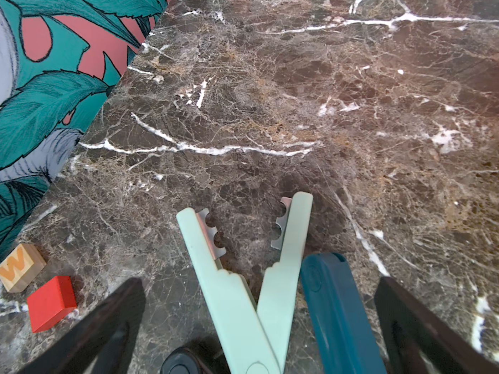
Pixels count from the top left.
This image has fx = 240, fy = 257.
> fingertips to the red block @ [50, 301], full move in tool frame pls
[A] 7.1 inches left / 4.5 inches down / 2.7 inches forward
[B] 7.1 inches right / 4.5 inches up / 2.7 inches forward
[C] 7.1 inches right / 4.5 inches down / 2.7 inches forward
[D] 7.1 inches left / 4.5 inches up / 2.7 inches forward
A
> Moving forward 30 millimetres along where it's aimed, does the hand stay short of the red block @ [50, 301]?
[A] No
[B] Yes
B
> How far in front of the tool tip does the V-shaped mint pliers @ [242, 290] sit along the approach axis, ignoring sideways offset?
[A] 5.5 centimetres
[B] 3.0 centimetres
A
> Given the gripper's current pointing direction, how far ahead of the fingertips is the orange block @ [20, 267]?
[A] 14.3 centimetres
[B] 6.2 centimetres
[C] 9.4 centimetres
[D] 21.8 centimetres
C
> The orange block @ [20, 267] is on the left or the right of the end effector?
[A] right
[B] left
B
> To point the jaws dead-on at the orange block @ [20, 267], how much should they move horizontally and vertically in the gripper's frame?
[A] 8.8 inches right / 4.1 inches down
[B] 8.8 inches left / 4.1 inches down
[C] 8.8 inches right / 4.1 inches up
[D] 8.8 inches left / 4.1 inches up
B
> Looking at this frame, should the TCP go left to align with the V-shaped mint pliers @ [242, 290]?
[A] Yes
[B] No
A
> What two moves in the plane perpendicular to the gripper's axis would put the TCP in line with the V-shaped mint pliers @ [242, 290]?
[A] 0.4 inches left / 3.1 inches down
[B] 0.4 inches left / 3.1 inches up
A
